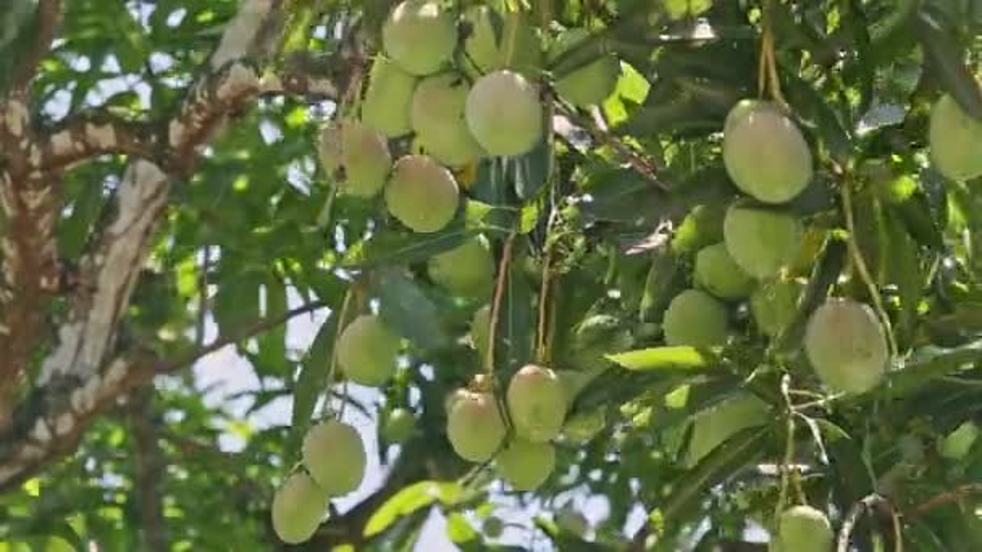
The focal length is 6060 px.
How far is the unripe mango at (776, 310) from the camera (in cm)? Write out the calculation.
Edge pixels: (776, 277), (776, 336)
Physical size ≈ 6.3 cm
Size in pixels = 336 − 277 = 59 px
Depth = focal length × physical size ÷ size in pixels = 6060 × 6.3 ÷ 59 = 647.1 cm
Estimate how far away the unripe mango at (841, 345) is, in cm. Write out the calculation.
Edge pixels: (845, 297), (845, 393)
Physical size ≈ 9.9 cm
Size in pixels = 393 − 297 = 96 px
Depth = focal length × physical size ÷ size in pixels = 6060 × 9.9 ÷ 96 = 624.9 cm
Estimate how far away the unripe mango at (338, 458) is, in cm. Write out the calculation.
Edge pixels: (334, 419), (334, 496)
Physical size ≈ 8.5 cm
Size in pixels = 496 − 419 = 77 px
Depth = focal length × physical size ÷ size in pixels = 6060 × 8.5 ÷ 77 = 669.0 cm
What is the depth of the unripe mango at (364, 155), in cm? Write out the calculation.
Edge pixels: (359, 122), (359, 196)
Physical size ≈ 8.1 cm
Size in pixels = 196 − 122 = 74 px
Depth = focal length × physical size ÷ size in pixels = 6060 × 8.1 ÷ 74 = 663.3 cm
